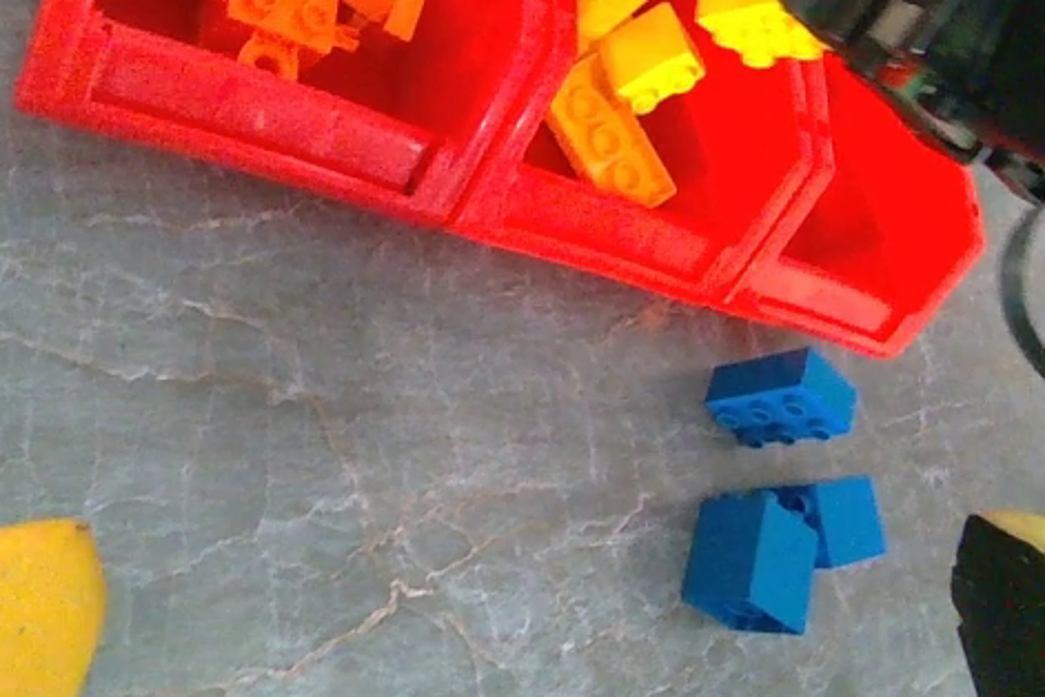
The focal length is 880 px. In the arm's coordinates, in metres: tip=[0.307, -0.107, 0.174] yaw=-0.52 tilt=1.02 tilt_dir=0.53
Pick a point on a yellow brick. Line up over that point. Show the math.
Yellow brick: pixel (602, 136)
Spot straight below the gripper: (110, 574)
Error right in the picture ≈ 0.148 m
Error up in the picture ≈ 0.158 m
Picture right, in the arm's axes = (cos(yaw), sin(yaw)) = (cos(-0.52), sin(-0.52)) = (0.868, -0.497)
Picture up, in the arm's axes = (-sin(yaw), cos(yaw)) = (0.497, 0.868)
Move = error right * picture right + error up * picture up = 0.148 * (0.868, -0.497) + 0.158 * (0.497, 0.868) = (0.207, 0.064) m
Goal = tip + move = (0.307, -0.107) + (0.207, 0.064) = (0.514, -0.043) m
Length of the move = sqrt(0.207^2 + 0.064^2) = 0.217 m
Lined up to begin with (within 0.02 m)? 0.217 >= 0.02, so no
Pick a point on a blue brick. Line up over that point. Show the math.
Blue brick: pixel (755, 551)
Spot straight below the gripper: (110, 574)
Error right in the picture ≈ 0.205 m
Error up in the picture ≈ 0.008 m
Picture right, in the arm's axes = (cos(yaw), sin(yaw)) = (cos(-0.52), sin(-0.52)) = (0.868, -0.497)
Picture up, in the arm's axes = (-sin(yaw), cos(yaw)) = (0.497, 0.868)
Move = error right * picture right + error up * picture up = 0.205 * (0.868, -0.497) + 0.008 * (0.497, 0.868) = (0.182, -0.095) m
Goal = tip + move = (0.307, -0.107) + (0.182, -0.095) = (0.489, -0.202) m
Length of the move = sqrt(0.182^2 + (-0.095)^2) = 0.205 m
Lined up to begin with (within 0.02 m)? 0.205 >= 0.02, so no
